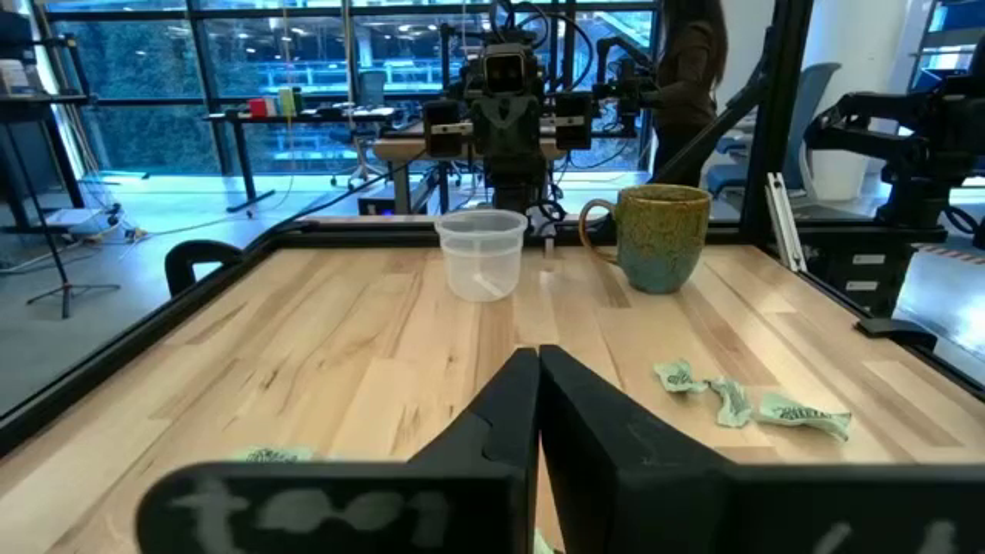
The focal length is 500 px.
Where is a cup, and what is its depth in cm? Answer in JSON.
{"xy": [662, 213], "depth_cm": 53.4}
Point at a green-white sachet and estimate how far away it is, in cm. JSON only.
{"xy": [781, 413], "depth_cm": 37.3}
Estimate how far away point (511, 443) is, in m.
0.06
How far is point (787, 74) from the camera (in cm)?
66.7
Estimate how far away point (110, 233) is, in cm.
363.4
